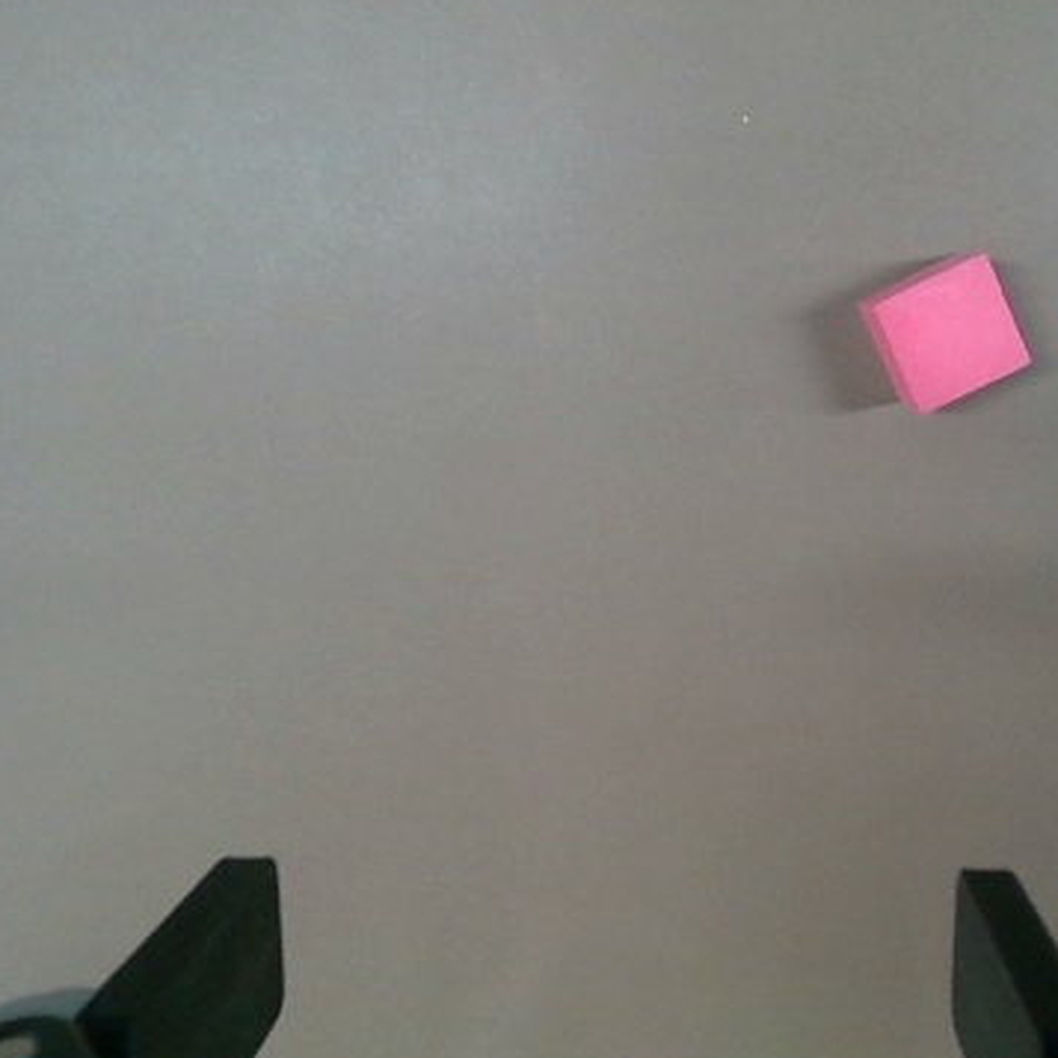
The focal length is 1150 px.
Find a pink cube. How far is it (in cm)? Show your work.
Position in the image: (940, 324)
Edges: (885, 360), (1006, 304)
Span in pixels = √((1006 - 885)² + (360 - 304)²) = 133 px
Actual span ≈ 6.4 cm
Depth = focal length · actual span / span in pixels = 1150 · 6.4 / 133 = 55.3 cm
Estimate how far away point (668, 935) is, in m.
0.69
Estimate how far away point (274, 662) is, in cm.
66.1
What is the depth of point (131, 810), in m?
0.68
